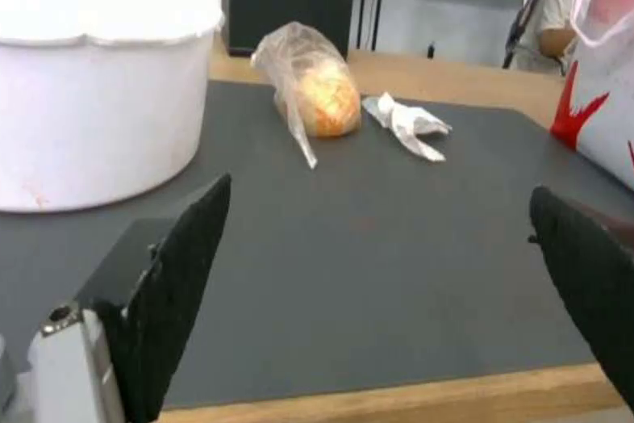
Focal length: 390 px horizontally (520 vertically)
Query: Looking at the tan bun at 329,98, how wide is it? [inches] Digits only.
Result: 2.4
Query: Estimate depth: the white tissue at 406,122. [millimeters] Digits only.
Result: 416
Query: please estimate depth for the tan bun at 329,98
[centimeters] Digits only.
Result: 38.4
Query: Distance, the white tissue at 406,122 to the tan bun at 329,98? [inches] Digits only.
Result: 3.5
